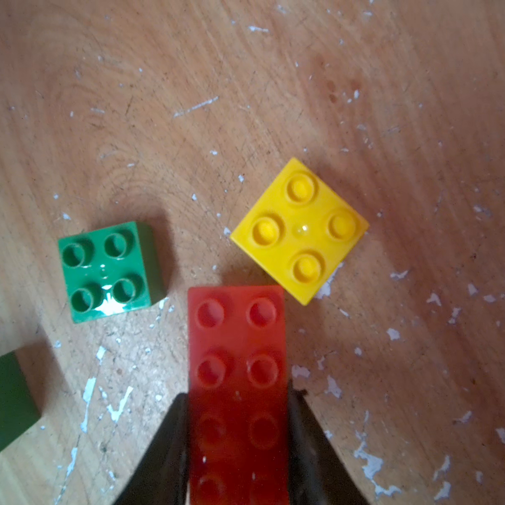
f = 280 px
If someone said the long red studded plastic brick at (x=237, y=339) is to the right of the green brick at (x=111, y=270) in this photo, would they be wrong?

No.

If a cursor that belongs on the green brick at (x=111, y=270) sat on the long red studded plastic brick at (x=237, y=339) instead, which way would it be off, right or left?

Right.

